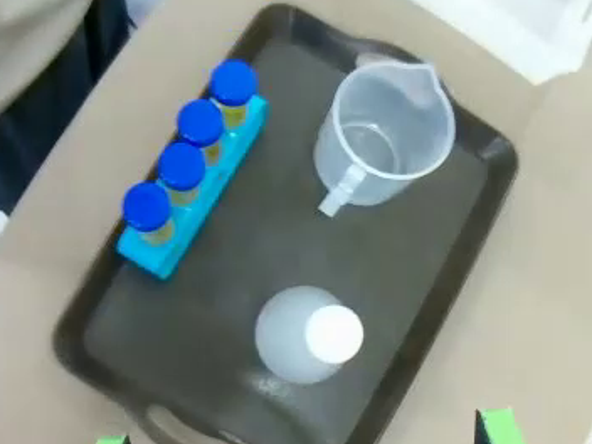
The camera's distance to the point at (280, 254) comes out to 54 cm.
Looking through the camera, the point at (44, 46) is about 56 cm away.
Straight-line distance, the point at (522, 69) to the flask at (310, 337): 39 cm.
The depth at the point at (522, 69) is 60 cm.
